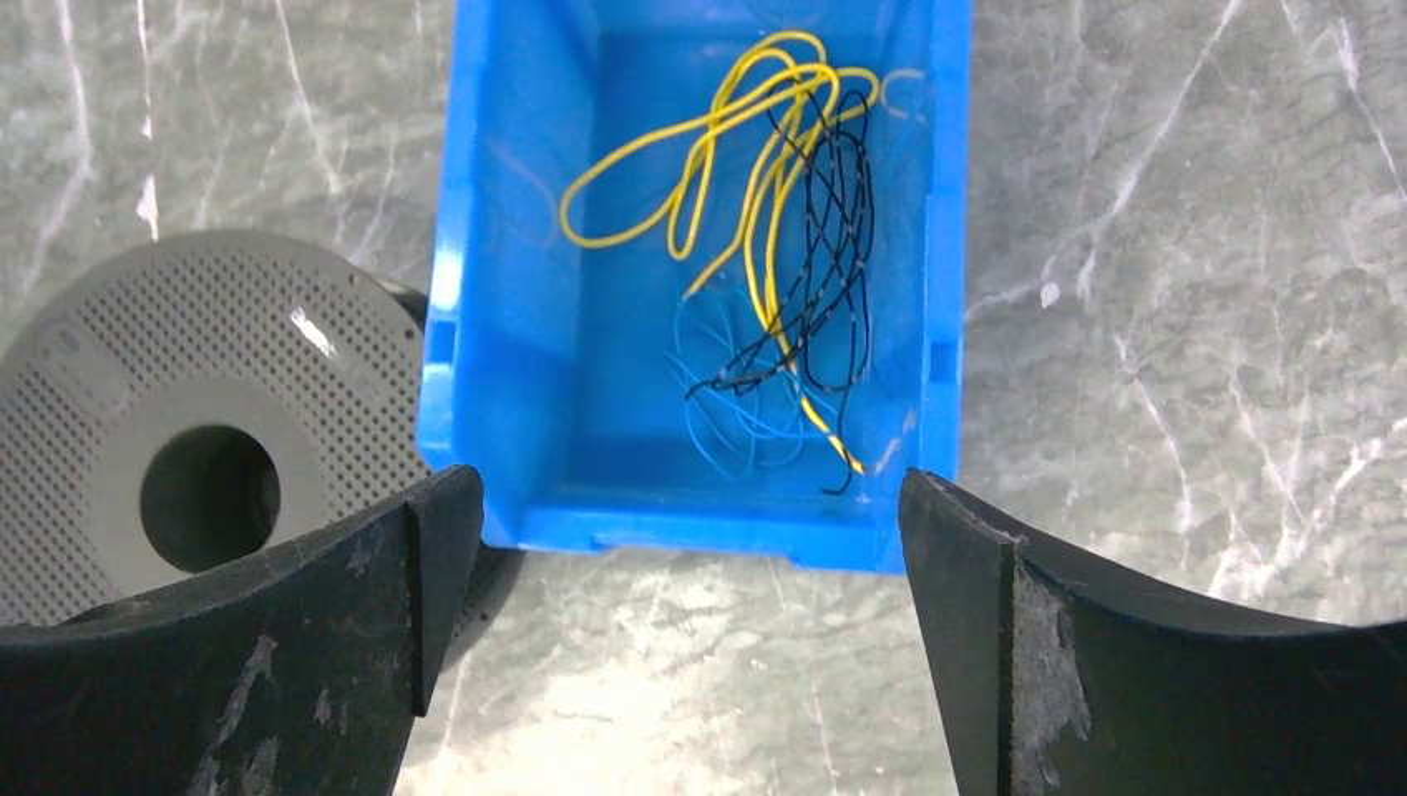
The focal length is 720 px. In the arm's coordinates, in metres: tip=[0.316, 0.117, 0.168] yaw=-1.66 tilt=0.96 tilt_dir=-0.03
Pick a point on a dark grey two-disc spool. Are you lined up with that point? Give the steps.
Dark grey two-disc spool: at (213, 372)
Where the gripper would land if it went straight down: (735, 470)
Gap right in the picture ≈ -0.187 m
Gap up in the picture ≈ 0.036 m
Picture right, in the arm's axes = (cos(yaw), sin(yaw)) = (cos(-1.66), sin(-1.66)) = (-0.089, -0.996)
Picture up, in the arm's axes = (-sin(yaw), cos(yaw)) = (0.996, -0.089)
Move = gap right · picture right + gap up · picture up = -0.187 · (-0.089, -0.996) + 0.036 · (0.996, -0.089) = (0.052, 0.183) m
Target = tip + move = (0.316, 0.117) + (0.052, 0.183) = (0.368, 0.300) m
Length of the move = √(0.052² + 0.183²) = 0.190 m
Lined up (within 0.02 m)? 0.190 ≥ 0.02, so no
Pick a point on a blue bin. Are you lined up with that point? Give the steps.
Blue bin: at (555, 397)
Where the gripper would land if it went straight down: (735, 470)
Gap right in the picture ≈ -0.071 m
Gap up in the picture ≈ 0.029 m
Picture right, in the arm's axes = (cos(yaw), sin(yaw)) = (cos(-1.66), sin(-1.66)) = (-0.089, -0.996)
Picture up, in the arm's axes = (-sin(yaw), cos(yaw)) = (0.996, -0.089)
Move = gap right · picture right + gap up · picture up = -0.071 · (-0.089, -0.996) + 0.029 · (0.996, -0.089) = (0.035, 0.068) m
Target = tip + move = (0.316, 0.117) + (0.035, 0.068) = (0.351, 0.185) m
Length of the move = √(0.035² + 0.068²) = 0.076 m
Lined up (within 0.02 m)? 0.076 ≥ 0.02, so no
